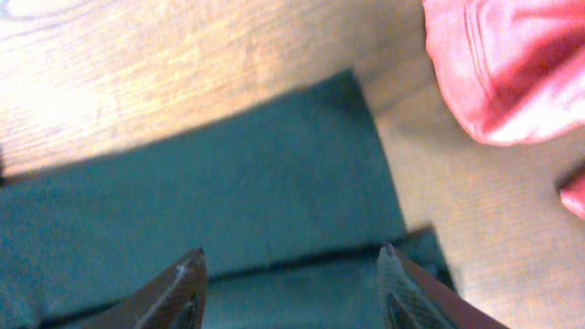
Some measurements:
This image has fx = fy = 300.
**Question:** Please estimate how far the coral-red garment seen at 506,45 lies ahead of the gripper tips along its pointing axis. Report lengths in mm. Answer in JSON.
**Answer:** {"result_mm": 125}

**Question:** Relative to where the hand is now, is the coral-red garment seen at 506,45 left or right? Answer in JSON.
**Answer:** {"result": "right"}

